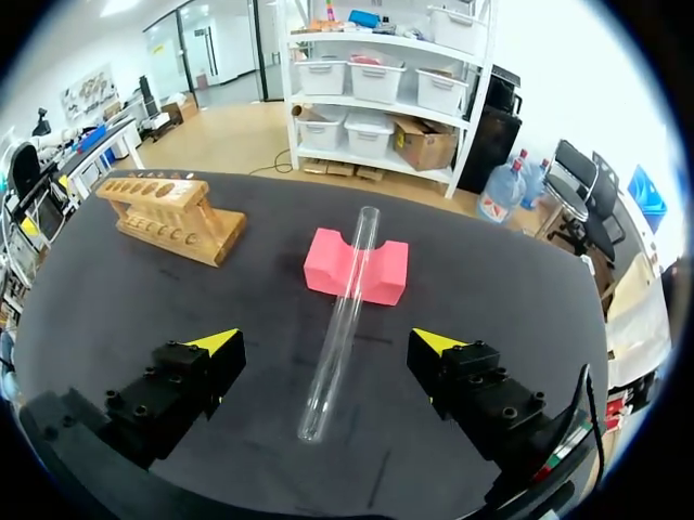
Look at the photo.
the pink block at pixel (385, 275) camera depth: 16.9 centimeters
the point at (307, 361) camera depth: 16.7 centimeters
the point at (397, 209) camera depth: 27.0 centimeters
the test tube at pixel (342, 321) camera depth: 18.8 centimeters
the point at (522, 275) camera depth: 21.2 centimeters
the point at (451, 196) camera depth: 143.9 centimeters
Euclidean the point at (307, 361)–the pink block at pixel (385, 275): 9.1 centimeters
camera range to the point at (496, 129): 103.7 centimeters
